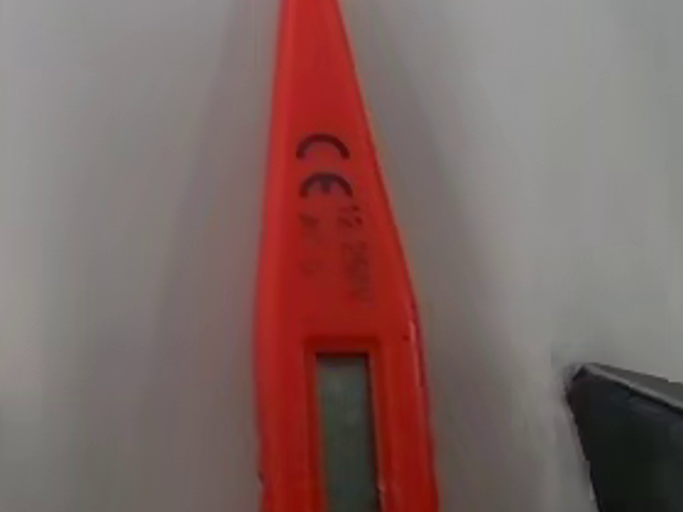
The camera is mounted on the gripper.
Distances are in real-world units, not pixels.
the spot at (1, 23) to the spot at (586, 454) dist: 3 inches
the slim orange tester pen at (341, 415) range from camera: 4 inches
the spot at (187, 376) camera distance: 4 inches
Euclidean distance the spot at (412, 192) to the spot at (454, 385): 1 inch
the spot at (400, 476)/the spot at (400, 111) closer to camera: the spot at (400, 476)
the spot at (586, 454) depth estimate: 4 inches
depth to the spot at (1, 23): 4 inches
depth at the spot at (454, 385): 4 inches
